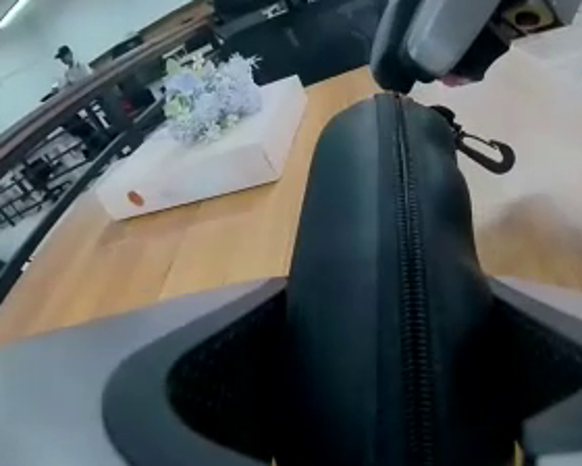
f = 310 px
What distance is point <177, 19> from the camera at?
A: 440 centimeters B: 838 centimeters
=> A
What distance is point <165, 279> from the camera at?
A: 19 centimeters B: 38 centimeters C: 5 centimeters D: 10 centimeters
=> B
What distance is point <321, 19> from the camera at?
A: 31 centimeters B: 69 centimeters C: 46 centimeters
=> B
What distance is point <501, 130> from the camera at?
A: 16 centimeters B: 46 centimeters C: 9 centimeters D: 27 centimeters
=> D
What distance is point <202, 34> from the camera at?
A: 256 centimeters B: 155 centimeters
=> B
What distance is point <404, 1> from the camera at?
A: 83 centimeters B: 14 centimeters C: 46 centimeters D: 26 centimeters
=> B
